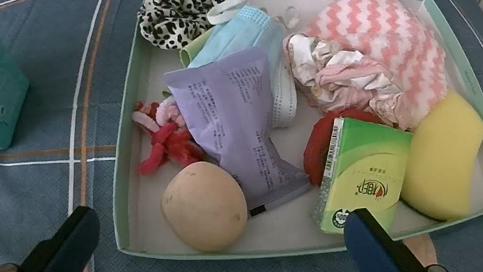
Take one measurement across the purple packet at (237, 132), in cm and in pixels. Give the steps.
Real size ≈ 9.4 cm
Edge pixels: (214, 62), (264, 210)
Apparent size = √((264 - 214)² + (210 - 62)²) = 156 px
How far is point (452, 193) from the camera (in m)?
0.15
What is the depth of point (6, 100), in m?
0.19
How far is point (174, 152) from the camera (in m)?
0.17
